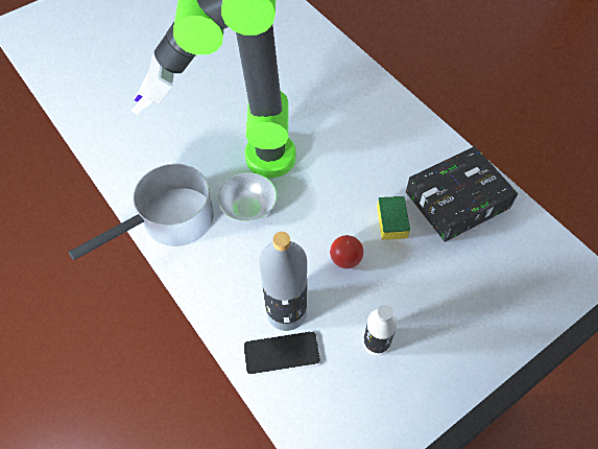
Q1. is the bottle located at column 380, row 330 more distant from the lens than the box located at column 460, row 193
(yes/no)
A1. No.

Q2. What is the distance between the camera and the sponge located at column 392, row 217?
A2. 1.3 m.

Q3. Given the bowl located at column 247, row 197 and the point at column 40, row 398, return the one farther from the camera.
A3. The point at column 40, row 398.

